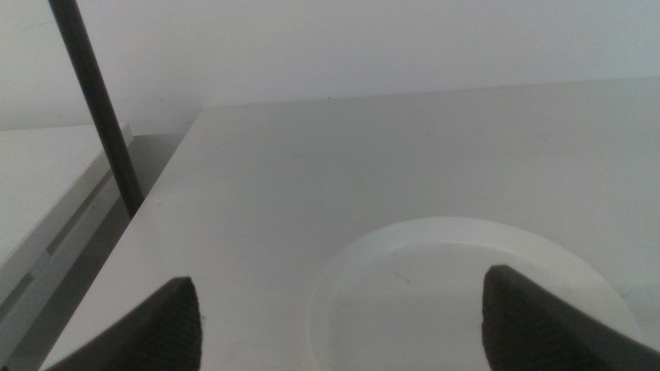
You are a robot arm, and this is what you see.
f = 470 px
The side offset from the fingertips to the white bowl at (465, 294) works out to 86 millimeters right.
The side offset from the fingertips to the dark pole at (98, 103) works out to 196 millimeters left.
